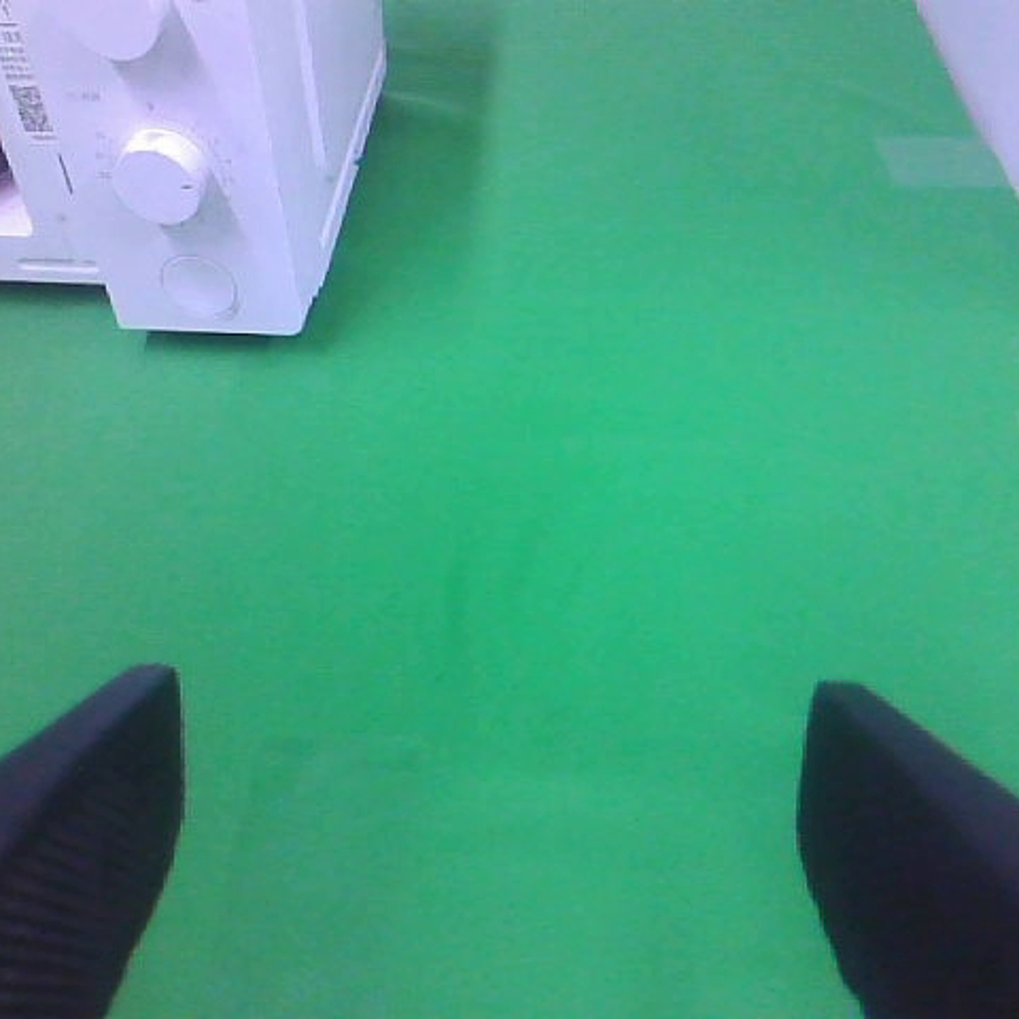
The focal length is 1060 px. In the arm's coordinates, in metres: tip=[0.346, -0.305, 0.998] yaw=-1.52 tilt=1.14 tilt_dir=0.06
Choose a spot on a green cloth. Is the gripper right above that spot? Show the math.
Green cloth: pixel (684, 408)
Spot straight below the gripper: below the image
Error right in the image ≈ 0.091 m
Error up in the image ≈ 0.317 m
Image right, in the arm's axes = (cos(yaw), sin(yaw)) = (cos(-1.52), sin(-1.52)) = (0.051, -0.999)
Image up, in the arm's axes = (-sin(yaw), cos(yaw)) = (0.999, 0.051)
Move = error right × image right + error up × image up = 0.091 × (0.051, -0.999) + 0.317 × (0.999, 0.051) = (0.321, -0.075) m
New position = tip + move = (0.346, -0.305) + (0.321, -0.075) = (0.667, -0.380) m
Distance to move = √(0.321² + (-0.075)²) = 0.330 m
Lined up (within 0.02 m)? 0.330 ≥ 0.02, so no
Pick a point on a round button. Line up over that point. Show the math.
Round button: pixel (198, 285)
Spot straight below the gripper: below the image
Error right in the image ≈ -0.138 m
Error up in the image ≈ 0.351 m
Image right, in the arm's axes = (cos(yaw), sin(yaw)) = (cos(-1.52), sin(-1.52)) = (0.051, -0.999)
Image up, in the arm's axes = (-sin(yaw), cos(yaw)) = (0.999, 0.051)
Move = error right × image right + error up × image up = -0.138 × (0.051, -0.999) + 0.351 × (0.999, 0.051) = (0.344, 0.156) m
New position = tip + move = (0.346, -0.305) + (0.344, 0.156) = (0.690, -0.149) m
Distance to move = √(0.344² + 0.156²) = 0.378 m
Already lined up (within 0.02 m)? 0.378 ≥ 0.02, so no
